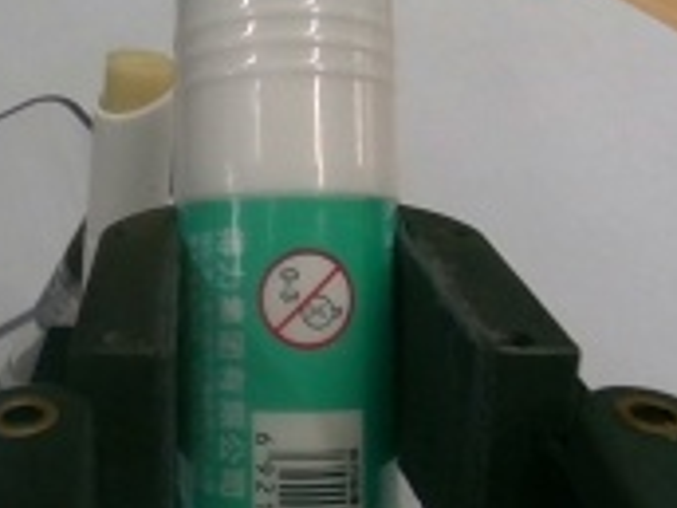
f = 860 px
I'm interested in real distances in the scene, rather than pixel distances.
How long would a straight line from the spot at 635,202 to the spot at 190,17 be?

0.238 meters.

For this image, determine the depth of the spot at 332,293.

0.090 meters.

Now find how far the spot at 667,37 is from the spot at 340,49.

0.300 meters.

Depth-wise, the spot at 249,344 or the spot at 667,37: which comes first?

The spot at 249,344.

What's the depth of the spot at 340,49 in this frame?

0.092 meters.

